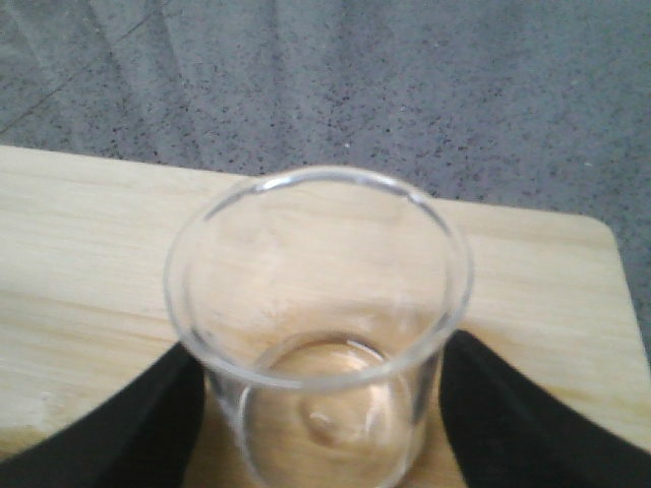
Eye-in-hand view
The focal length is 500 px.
Q: What's the 3D distance the spot at pixel (335, 423) to the spot at pixel (261, 144)? [inches]
A: 6.1
Q: What's the 3D distance the spot at pixel (216, 165) to the spot at pixel (258, 377)? [inches]
A: 5.7
Q: What's the 3D distance the spot at pixel (615, 129) to the spot at pixel (369, 273)? [inches]
A: 6.6
Q: Would you say the spot at pixel (615, 129) sits under 4.1 in away from the camera? (yes/no)
A: No.
Q: Guess how far the spot at pixel (369, 273) is from the lens. [inches]
A: 6.2
Q: Which of these is closer to the viewer: the spot at pixel (216, 165) or the spot at pixel (258, 377)?
A: spot at pixel (258, 377)
Q: Estimate depth: the spot at pixel (208, 126). [inches]
A: 10.1
